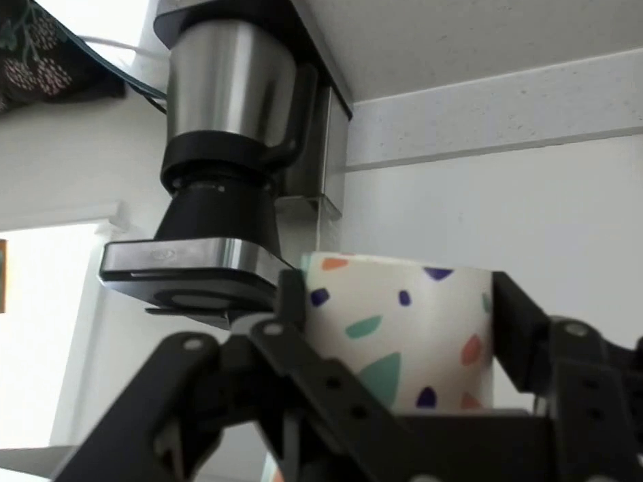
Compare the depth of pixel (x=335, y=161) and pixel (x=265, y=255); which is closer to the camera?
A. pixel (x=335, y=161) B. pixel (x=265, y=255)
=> B
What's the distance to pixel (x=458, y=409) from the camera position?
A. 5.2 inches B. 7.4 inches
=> A
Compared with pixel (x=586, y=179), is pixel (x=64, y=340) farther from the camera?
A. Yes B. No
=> A
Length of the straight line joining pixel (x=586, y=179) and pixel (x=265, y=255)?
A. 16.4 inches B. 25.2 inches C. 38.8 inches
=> A
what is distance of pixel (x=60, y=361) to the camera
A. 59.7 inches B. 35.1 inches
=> B
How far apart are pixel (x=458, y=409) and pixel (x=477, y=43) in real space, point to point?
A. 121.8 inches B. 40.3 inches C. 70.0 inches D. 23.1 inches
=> D
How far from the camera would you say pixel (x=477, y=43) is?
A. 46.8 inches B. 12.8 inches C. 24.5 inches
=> C
